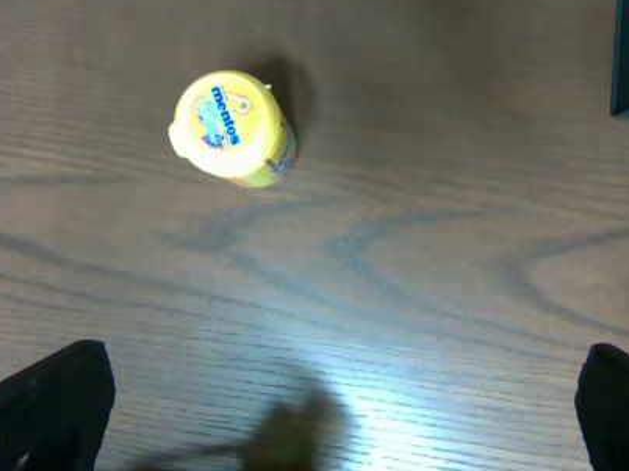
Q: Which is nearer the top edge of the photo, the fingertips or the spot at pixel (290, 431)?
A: the fingertips
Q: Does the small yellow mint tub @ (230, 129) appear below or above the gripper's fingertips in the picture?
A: above
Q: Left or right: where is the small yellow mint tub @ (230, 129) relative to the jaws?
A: left
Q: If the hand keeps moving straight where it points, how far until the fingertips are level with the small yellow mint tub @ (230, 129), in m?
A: roughly 0.179 meters
